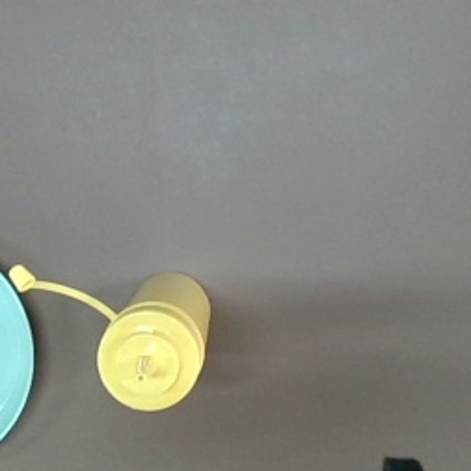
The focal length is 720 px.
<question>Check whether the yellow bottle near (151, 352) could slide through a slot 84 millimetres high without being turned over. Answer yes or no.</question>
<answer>no</answer>
